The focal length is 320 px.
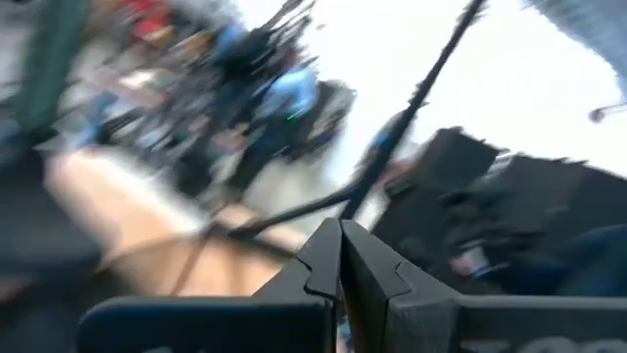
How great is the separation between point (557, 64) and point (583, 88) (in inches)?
11.29

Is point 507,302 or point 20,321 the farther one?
point 20,321

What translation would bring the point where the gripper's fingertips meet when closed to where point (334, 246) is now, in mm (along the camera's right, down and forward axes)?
(-5, -2, -29)

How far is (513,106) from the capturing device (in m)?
2.675

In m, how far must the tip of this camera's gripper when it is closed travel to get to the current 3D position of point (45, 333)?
0.335

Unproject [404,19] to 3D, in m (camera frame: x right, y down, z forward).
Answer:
(0.792, -1.449, 2.840)

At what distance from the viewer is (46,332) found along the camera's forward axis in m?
0.288

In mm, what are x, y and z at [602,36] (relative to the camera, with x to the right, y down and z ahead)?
(2153, -1075, 2361)

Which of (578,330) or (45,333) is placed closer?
(578,330)

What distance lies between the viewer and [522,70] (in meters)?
2.672

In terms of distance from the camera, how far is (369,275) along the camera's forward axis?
0.070 meters

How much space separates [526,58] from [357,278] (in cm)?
331.4

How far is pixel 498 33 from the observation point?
106.19 inches

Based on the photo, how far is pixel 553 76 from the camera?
2.638 m

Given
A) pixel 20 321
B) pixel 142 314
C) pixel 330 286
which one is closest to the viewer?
pixel 142 314

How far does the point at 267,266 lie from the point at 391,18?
112.43 inches

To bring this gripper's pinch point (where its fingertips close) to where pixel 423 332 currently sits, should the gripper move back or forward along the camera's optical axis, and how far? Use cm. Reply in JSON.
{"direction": "back", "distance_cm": 6.3}

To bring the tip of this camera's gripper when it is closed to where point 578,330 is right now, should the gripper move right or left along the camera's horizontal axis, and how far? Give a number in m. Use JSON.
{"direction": "right", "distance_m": 0.020}

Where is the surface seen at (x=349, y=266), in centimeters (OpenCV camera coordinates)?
(0.9, 2.3, 8.6)

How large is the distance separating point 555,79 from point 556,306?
338.1 centimetres

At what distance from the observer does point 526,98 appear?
266.6cm

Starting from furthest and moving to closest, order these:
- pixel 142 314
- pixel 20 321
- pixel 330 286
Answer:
pixel 20 321, pixel 330 286, pixel 142 314

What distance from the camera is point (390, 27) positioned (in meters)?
2.843

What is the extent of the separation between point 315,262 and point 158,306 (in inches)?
1.62

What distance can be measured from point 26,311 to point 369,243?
1.219 feet

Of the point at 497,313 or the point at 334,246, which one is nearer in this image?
the point at 497,313

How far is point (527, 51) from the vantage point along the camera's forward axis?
2.667 m
